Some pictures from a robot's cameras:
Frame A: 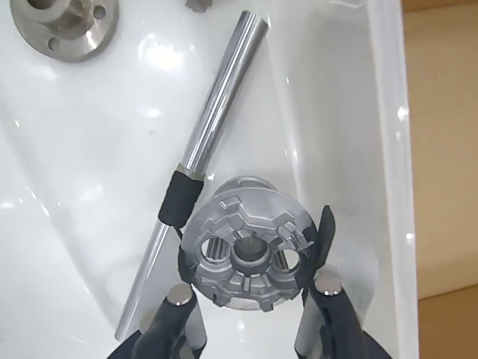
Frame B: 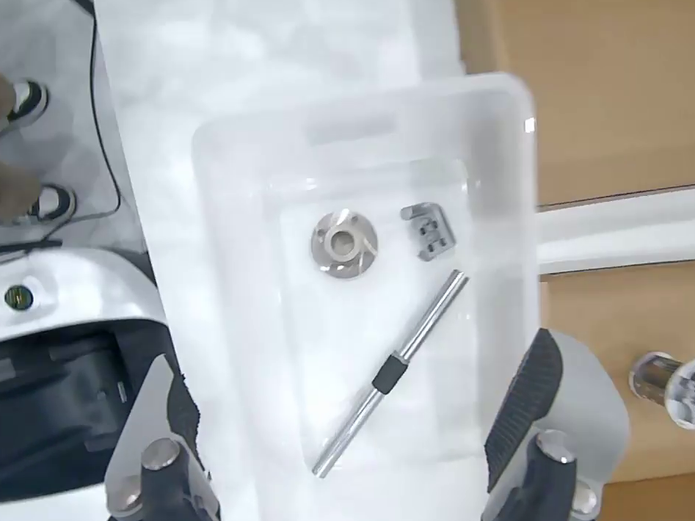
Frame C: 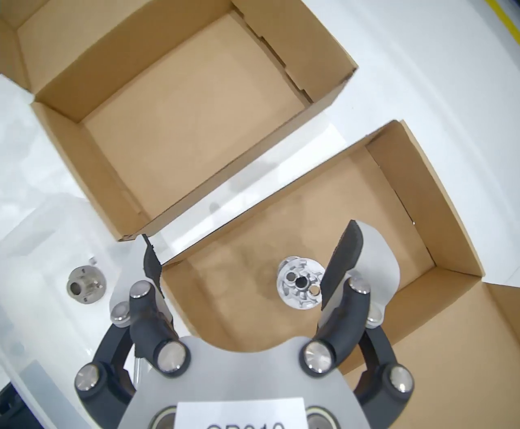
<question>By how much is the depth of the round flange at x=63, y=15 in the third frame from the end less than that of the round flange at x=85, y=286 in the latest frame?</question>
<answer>14.0 cm.</answer>
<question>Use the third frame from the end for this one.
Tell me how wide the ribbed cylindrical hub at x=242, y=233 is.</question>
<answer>5.4 cm.</answer>
